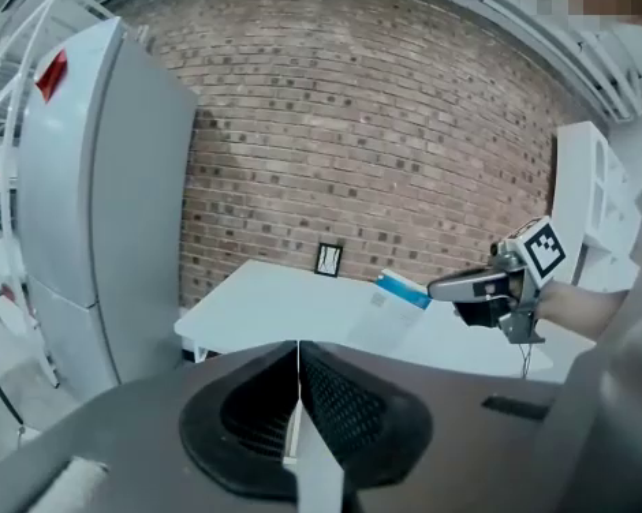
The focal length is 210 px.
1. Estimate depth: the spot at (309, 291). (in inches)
Approx. 31.5 inches.
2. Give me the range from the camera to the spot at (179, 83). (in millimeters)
Approx. 550 millimeters.
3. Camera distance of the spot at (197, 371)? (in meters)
Approx. 0.068 meters.
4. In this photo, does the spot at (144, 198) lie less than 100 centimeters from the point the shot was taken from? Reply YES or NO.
YES.
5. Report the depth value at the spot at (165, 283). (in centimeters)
Approx. 82.4 centimeters.
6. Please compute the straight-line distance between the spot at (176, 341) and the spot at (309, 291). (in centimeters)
Approx. 88.1 centimeters.
